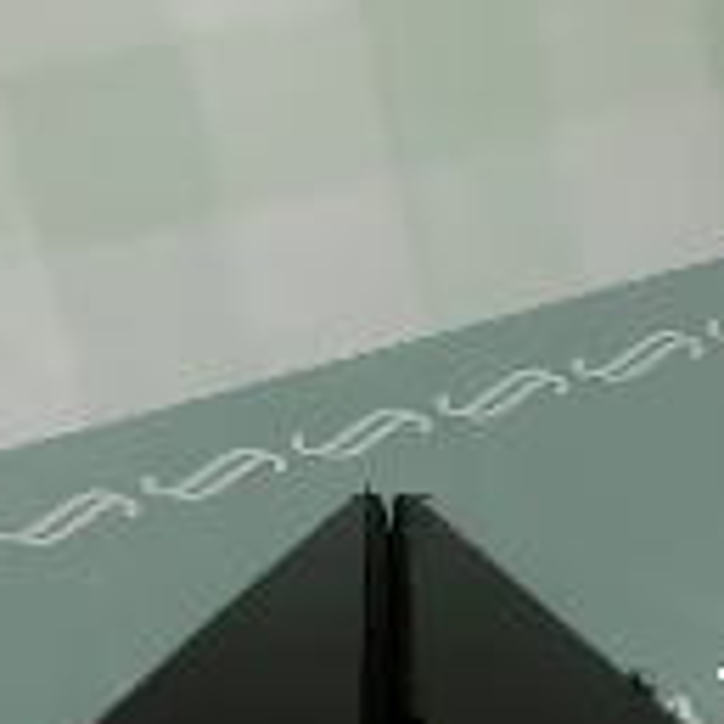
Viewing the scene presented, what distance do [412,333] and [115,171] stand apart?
7.7 cm

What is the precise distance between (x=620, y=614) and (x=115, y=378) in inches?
5.47

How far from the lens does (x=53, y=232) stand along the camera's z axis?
0.294m

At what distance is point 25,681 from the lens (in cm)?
31.4

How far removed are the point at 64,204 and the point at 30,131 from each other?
0.017 m

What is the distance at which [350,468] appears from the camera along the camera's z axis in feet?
1.045

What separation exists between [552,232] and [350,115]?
2.18 inches

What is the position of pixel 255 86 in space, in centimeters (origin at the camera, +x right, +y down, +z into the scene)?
(-2.3, -6.0, 29.5)

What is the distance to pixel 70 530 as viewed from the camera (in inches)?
12.18

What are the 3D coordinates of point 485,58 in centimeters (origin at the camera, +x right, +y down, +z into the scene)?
(2.8, -6.9, 30.4)

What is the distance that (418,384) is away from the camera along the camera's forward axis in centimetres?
31.7

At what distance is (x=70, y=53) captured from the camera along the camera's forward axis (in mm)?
287

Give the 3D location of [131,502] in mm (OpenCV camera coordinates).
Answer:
(-52, 32, 310)

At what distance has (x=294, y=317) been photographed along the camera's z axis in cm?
30.8

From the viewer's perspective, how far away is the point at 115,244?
0.297 metres

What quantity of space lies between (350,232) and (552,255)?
0.160ft

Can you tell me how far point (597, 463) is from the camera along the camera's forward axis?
0.330 m

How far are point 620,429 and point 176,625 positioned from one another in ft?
0.381
